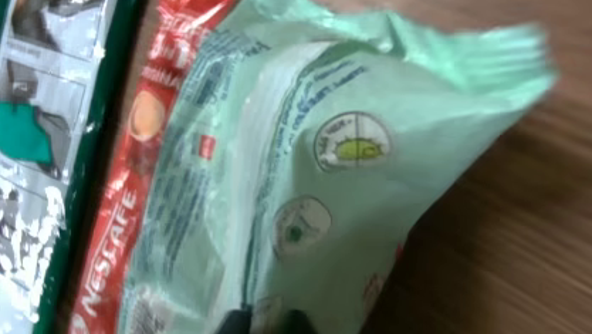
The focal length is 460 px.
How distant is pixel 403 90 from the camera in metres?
0.08

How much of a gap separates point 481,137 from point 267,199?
0.132 ft

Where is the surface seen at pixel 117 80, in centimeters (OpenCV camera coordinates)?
(-6.8, -3.3, 17.0)

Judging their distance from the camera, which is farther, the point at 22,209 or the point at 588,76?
the point at 22,209

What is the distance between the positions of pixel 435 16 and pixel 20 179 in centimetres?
16.3

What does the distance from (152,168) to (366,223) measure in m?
0.08

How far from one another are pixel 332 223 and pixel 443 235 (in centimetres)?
3.9

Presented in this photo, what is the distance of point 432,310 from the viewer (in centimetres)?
11.3

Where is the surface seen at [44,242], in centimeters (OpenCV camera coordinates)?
(-9.8, 2.9, 17.4)

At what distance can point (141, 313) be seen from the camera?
12.8 centimetres

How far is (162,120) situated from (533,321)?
0.11 metres

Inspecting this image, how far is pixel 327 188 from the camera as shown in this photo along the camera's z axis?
84mm

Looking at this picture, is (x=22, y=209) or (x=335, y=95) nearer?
(x=335, y=95)

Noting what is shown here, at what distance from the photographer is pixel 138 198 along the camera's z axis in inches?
5.85

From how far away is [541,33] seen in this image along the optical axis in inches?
4.11

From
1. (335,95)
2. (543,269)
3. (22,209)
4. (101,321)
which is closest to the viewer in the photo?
(335,95)

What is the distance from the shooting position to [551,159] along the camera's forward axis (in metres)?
0.10

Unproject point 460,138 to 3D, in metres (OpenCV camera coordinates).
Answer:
(0.029, -0.005, 0.085)

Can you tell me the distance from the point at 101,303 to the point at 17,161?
7.1 centimetres

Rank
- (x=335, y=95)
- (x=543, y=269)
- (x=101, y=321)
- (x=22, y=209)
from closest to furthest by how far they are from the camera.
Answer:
(x=335, y=95)
(x=543, y=269)
(x=101, y=321)
(x=22, y=209)

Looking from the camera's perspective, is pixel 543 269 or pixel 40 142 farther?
pixel 40 142

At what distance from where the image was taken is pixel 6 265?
0.597 ft

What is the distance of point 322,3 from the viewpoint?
131 millimetres
